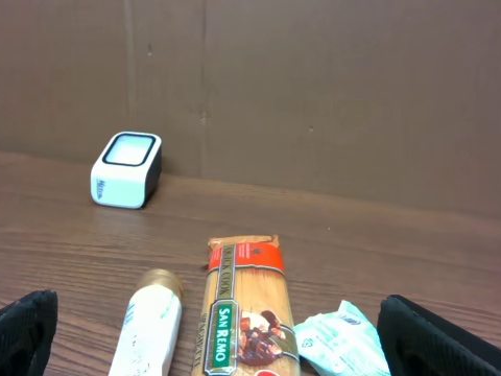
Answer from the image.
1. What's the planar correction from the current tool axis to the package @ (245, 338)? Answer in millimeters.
21 millimeters to the right / 148 millimeters down
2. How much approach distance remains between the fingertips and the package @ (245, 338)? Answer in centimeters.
12.0 centimeters
